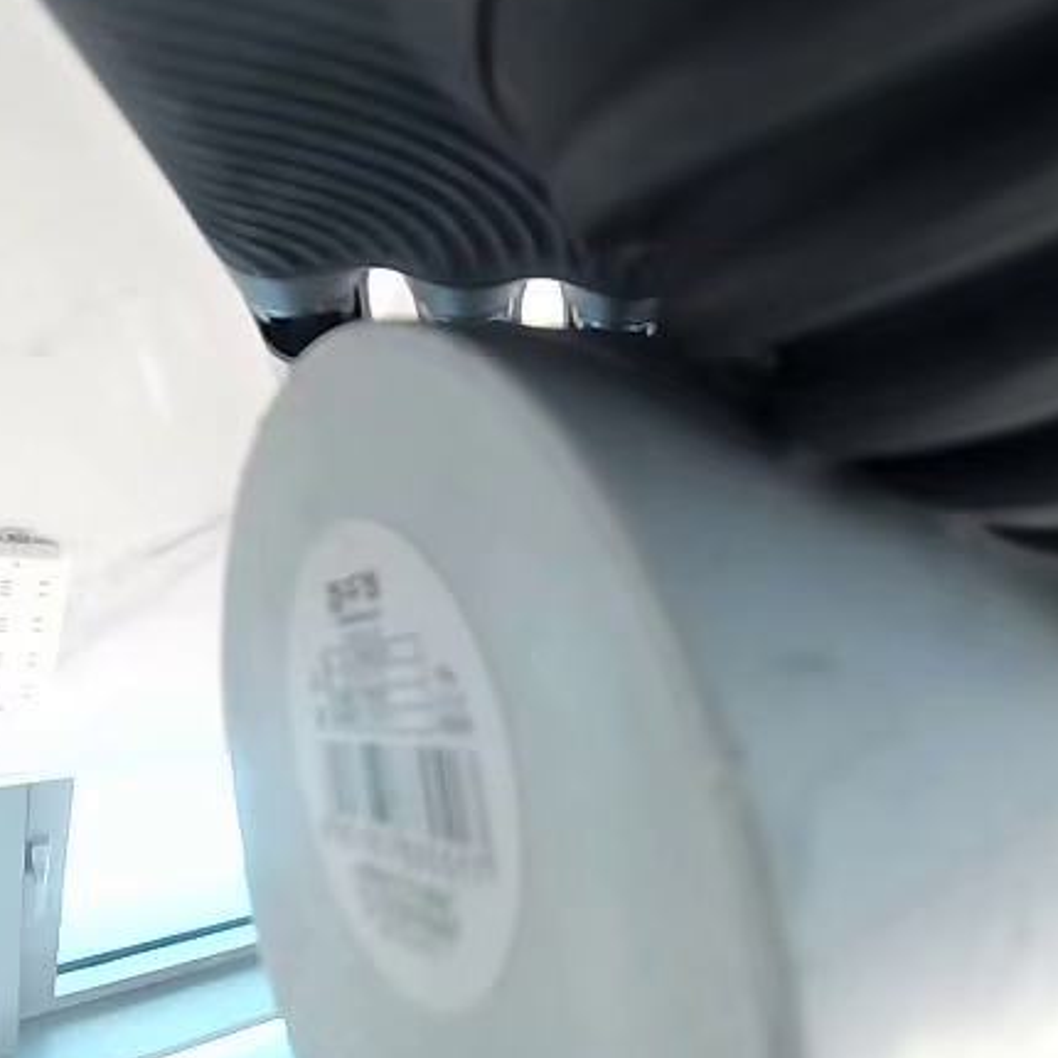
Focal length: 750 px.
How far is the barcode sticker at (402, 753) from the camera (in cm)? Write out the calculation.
Actual size ~ 5.2 cm
Edge pixels: (364, 522), (445, 1007)
Apparent size = sqrt((445 - 364)**2 + (1007 - 522)**2) = 492 px
Distance = focal length * actual size / apparent size = 750 * 5.2 / 492 = 7.9 cm
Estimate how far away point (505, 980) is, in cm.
7.3
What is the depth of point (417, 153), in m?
0.07
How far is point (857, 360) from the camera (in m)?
0.06
